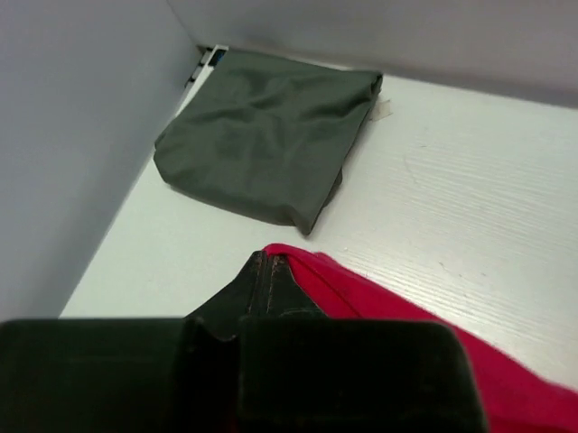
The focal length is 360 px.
**100 cm: is the surface at (53, 301) farther than that from the camera? Answer yes or no.**
No

**What's the range from the camera to the surface at (523, 213)?**
About 33.8 cm

**Tell me if the surface at (118, 286) is beyond 20 cm from the camera. Answer yes or no.**
Yes

**What is the direct line distance between the surface at (185, 47) and the surface at (256, 178)?**
About 28.7 cm

